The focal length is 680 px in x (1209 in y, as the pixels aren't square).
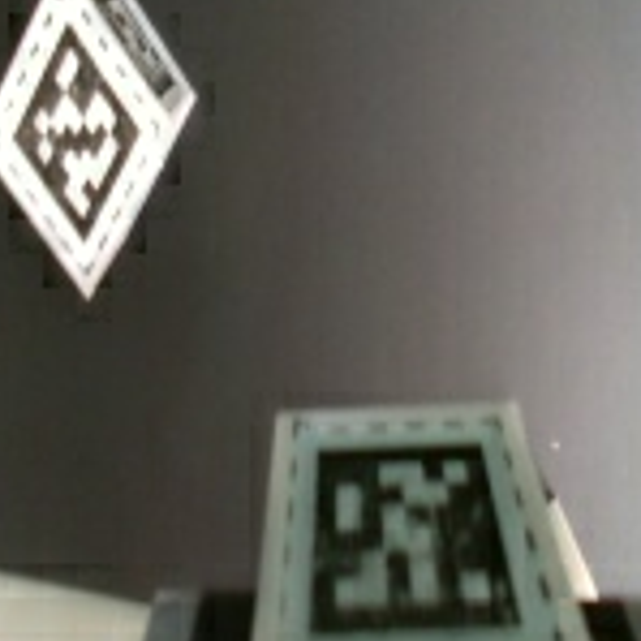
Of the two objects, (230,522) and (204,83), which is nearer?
(204,83)

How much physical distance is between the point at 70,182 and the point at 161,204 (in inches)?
1.30

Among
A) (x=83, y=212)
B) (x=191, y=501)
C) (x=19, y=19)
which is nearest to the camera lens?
(x=83, y=212)

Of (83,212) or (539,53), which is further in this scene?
(539,53)

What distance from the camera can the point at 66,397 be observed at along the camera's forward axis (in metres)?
0.197

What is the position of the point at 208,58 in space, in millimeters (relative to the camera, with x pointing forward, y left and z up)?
(181, 30, 39)

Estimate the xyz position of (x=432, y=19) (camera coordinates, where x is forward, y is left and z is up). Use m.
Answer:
(0.179, -0.030, 0.045)

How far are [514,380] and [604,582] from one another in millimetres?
49

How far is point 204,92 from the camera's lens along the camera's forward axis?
183 millimetres

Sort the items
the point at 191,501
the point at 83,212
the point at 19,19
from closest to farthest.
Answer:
the point at 83,212 → the point at 19,19 → the point at 191,501

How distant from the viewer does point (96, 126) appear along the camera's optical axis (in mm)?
155

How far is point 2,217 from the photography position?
0.189m

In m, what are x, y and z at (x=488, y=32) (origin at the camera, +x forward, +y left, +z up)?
(0.180, -0.045, 0.044)

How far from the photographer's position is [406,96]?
0.183m

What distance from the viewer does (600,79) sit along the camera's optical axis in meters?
0.182

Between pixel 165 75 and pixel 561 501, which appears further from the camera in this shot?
pixel 561 501

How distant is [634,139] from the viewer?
184 mm

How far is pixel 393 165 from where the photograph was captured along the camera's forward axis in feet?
0.610

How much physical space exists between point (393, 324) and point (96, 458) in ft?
0.288

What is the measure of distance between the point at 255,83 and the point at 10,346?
0.262ft

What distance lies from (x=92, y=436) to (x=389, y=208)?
92mm

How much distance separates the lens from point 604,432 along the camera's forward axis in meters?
0.199
